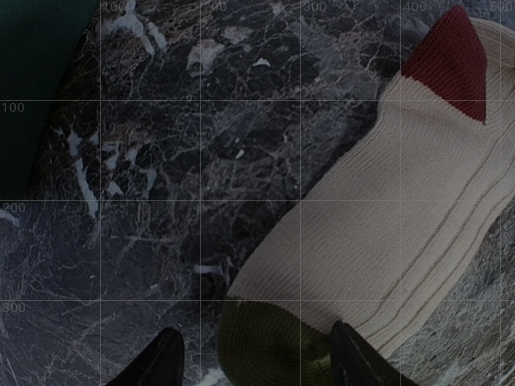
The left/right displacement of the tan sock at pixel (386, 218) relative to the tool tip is 47 millimetres right.
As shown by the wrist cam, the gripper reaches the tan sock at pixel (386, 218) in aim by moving up.
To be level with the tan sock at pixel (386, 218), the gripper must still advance 19 millimetres.
